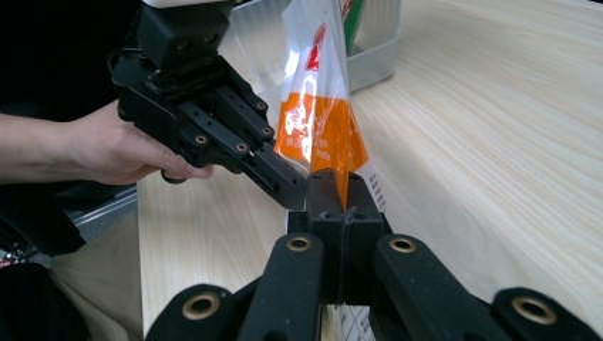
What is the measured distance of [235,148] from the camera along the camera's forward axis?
7.01 inches

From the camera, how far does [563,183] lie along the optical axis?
235 mm

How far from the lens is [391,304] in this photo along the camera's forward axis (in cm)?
6.7

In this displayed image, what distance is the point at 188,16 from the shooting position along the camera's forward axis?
0.167 metres

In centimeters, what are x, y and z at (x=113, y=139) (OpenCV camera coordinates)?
(-13.2, -2.1, 21.6)

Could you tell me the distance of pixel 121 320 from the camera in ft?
1.173

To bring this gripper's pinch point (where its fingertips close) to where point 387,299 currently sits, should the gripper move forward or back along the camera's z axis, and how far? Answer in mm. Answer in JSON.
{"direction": "back", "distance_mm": 44}

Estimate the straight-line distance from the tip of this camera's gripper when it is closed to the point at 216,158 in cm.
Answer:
9.2

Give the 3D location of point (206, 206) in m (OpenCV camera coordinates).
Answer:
(-0.092, 0.035, 0.301)

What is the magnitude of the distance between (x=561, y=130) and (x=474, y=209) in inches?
4.69

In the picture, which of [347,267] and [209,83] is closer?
[347,267]

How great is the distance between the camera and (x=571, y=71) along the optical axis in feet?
1.033

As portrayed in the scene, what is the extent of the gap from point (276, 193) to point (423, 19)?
409 mm

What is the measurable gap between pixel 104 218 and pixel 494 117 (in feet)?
4.424

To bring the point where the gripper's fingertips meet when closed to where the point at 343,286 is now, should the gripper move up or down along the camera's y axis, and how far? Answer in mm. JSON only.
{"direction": "down", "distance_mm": 23}

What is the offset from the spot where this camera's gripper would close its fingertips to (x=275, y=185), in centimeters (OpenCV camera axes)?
(-2.4, 0.2, 6.7)

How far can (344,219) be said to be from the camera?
0.252 ft

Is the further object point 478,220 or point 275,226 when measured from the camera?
point 275,226

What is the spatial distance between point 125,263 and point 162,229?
0.136 meters

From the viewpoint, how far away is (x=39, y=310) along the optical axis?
12.36 inches

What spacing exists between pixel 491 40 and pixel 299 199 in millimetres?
362

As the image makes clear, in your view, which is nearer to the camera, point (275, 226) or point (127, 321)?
point (275, 226)

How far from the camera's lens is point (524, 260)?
0.672ft

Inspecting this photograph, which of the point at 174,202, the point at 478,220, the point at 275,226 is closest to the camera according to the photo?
the point at 478,220

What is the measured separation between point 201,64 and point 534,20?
1.397 ft

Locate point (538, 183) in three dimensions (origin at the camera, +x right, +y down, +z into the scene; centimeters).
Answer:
(18.5, 1.1, 24.0)

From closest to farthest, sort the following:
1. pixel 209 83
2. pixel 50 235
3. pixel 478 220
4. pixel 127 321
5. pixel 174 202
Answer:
pixel 209 83, pixel 478 220, pixel 174 202, pixel 127 321, pixel 50 235
